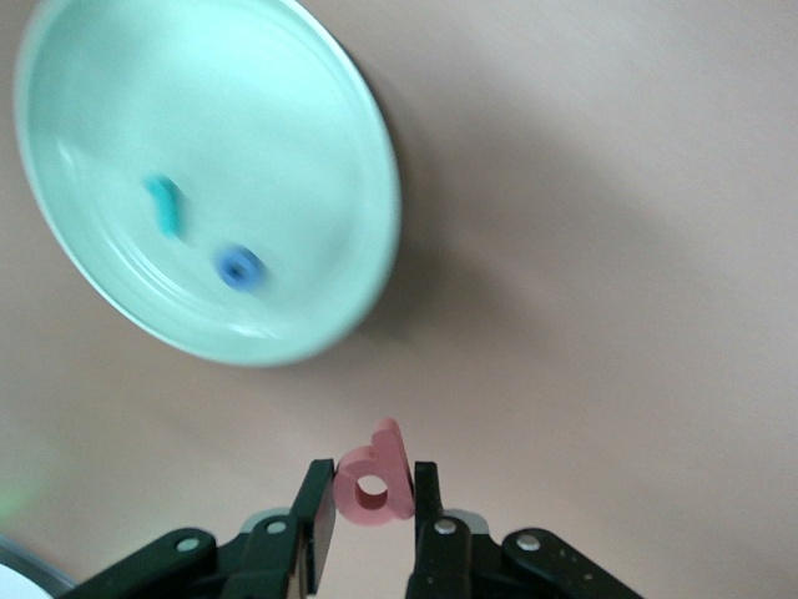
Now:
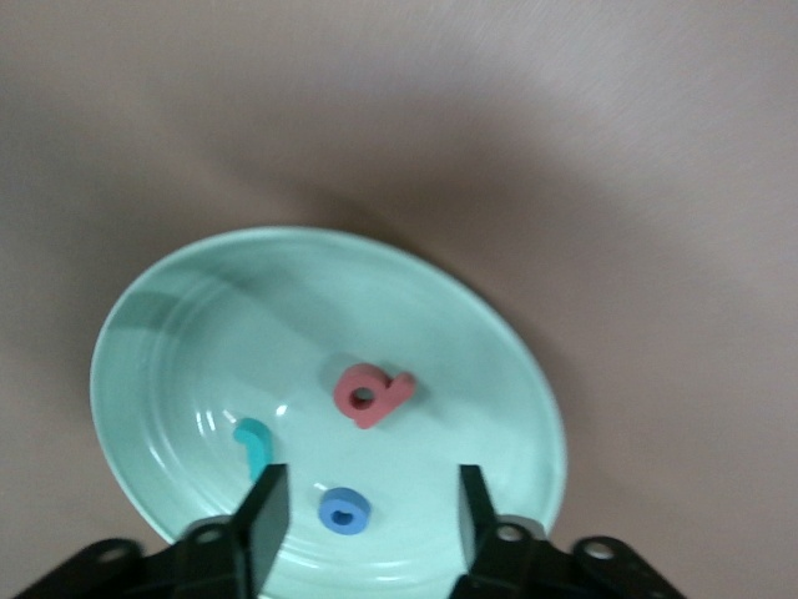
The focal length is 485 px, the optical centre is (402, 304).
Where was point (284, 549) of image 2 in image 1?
[192, 308]
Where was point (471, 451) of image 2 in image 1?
[338, 204]
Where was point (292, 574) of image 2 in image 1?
[197, 327]
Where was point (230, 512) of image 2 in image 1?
[148, 271]
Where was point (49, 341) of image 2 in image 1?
out of view
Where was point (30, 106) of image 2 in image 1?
out of view
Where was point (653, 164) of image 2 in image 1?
out of view
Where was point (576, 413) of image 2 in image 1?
[425, 172]
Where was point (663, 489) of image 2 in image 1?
[501, 251]
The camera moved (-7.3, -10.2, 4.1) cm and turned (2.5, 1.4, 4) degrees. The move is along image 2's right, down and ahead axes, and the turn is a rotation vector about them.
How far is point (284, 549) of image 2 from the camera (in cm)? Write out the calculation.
Same point in image 1: (192, 308)
Lens distortion: small
Corrected for the turn = (192, 308) rotated by (-2.5, -1.4, -4) degrees = (179, 345)
Disparity in y = 345 - 549 = -204 px
Pixels from centre = 345 - 304 = 41 px
Depth = (focal length × move down - pixels from centre × move ahead) / disparity = (485 × (-10.2) - 41 × 4.1) / (-204) = (-4947 - 168.1) / (-204) = -5115.1 / (-204) = 25.1 cm
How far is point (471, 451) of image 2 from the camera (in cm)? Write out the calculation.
Same point in image 1: (338, 204)
Lens distortion: small
Corrected for the turn = (338, 204) rotated by (-2.5, -1.4, -4) degrees = (320, 231)
Disparity in y = 231 - 451 = -220 px
Pixels from centre = 231 - 304 = -73 px
Depth = (focal length × move down - pixels from centre × move ahead) / disparity = (485 × (-10.2) - (-73) × 4.1) / (-220) = (-4947 - (-299.3)) / (-220) = -4647.7 / (-220) = 21.1 cm
